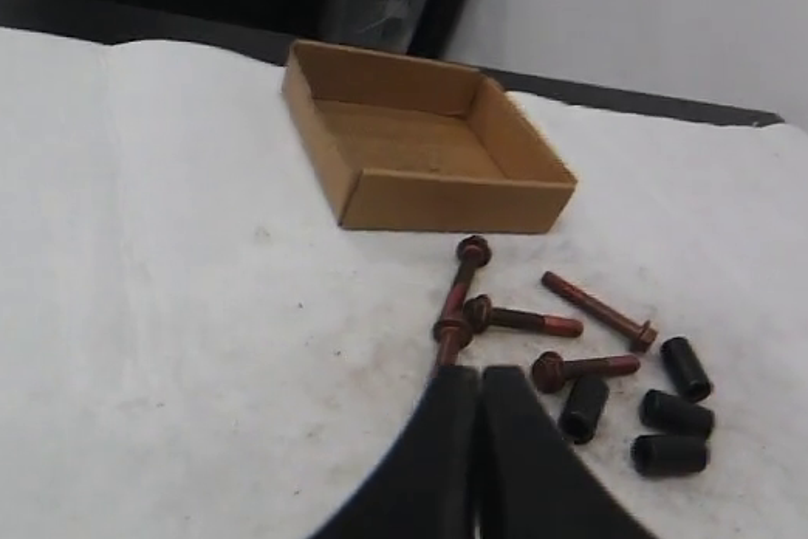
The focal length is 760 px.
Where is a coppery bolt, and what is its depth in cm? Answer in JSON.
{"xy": [482, 312], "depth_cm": 38.8}
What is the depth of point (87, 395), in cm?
28.4
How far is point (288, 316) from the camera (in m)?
0.35
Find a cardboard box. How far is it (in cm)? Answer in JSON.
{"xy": [420, 144], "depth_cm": 53.6}
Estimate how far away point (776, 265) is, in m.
0.59
